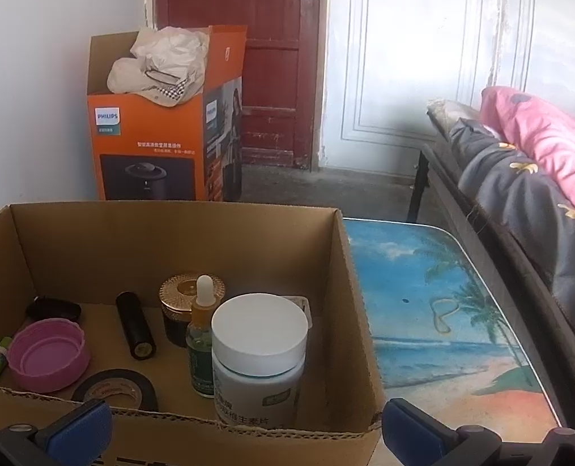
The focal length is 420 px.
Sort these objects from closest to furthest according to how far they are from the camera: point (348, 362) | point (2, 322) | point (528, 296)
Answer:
point (348, 362) < point (2, 322) < point (528, 296)

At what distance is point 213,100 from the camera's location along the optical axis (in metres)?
1.30

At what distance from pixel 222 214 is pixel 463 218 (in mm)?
761

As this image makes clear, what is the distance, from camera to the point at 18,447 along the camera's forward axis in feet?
0.20

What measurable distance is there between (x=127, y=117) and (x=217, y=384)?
4.051ft

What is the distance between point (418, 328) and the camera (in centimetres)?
38.9

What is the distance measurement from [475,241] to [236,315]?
766mm

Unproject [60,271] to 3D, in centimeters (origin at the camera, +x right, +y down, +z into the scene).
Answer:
(-21.7, 3.1, 36.5)

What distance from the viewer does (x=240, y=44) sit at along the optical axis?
145.0 cm

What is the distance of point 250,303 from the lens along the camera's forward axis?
0.23 metres

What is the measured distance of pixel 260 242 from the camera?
1.163 feet

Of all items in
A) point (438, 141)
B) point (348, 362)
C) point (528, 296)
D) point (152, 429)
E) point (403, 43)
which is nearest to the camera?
point (152, 429)

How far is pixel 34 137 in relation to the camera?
1112 millimetres

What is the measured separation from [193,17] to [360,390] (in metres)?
2.01

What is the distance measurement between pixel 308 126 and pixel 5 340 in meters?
1.85

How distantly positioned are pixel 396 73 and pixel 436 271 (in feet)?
5.33

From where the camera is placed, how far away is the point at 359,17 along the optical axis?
5.738 ft

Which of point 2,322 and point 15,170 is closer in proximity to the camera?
point 2,322

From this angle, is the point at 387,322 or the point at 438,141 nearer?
the point at 387,322

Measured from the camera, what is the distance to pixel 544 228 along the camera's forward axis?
20.89 inches

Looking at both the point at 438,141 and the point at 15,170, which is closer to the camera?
the point at 15,170

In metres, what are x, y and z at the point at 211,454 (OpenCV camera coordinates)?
(-0.033, 0.097, 0.166)

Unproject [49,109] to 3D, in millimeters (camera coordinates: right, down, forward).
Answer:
(-743, -427, 1167)
